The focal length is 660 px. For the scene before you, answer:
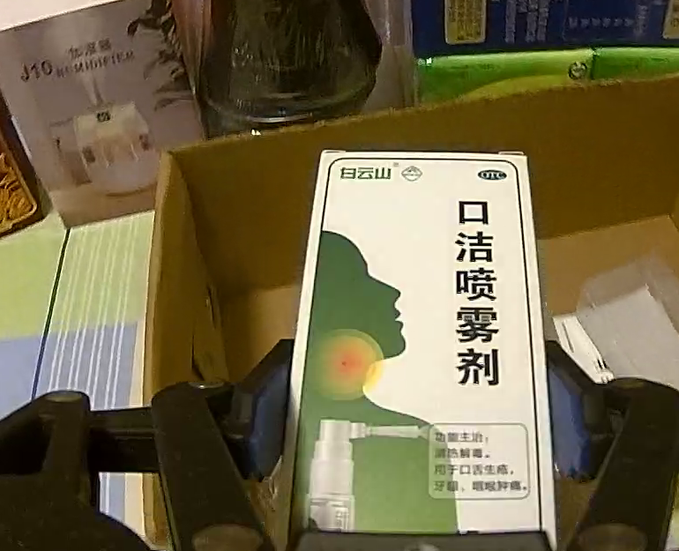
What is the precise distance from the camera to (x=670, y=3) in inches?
15.48

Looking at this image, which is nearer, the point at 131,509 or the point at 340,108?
the point at 131,509

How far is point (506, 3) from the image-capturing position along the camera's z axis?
0.40 m

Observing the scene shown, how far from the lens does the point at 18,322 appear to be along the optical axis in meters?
0.44

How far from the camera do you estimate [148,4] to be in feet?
1.21

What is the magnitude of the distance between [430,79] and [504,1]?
3.03 inches

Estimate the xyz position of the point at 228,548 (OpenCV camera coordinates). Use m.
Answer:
(-0.012, 0.029, 0.066)

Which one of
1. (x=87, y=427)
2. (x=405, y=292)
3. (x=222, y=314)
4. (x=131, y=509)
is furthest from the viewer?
(x=222, y=314)

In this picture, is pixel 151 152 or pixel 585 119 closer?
pixel 585 119

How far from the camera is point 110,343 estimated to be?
1.398 ft

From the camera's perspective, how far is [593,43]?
42.2 centimetres

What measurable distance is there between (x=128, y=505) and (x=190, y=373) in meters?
0.12

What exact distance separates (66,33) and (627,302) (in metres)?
0.40

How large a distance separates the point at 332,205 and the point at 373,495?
7.1 cm

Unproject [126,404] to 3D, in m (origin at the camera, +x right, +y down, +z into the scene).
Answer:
(-0.134, 0.082, 0.395)

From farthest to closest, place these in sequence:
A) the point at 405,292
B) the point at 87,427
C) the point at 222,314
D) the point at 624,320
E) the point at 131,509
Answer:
the point at 222,314 > the point at 624,320 > the point at 131,509 > the point at 405,292 > the point at 87,427

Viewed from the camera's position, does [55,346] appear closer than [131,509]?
No

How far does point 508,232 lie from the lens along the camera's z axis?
0.502ft

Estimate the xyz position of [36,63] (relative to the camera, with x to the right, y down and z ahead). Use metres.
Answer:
(-0.199, -0.129, 0.378)

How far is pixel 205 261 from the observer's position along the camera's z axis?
0.40 meters

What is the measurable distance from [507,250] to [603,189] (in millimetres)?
296

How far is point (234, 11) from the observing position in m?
0.39

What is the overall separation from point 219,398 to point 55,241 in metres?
0.43
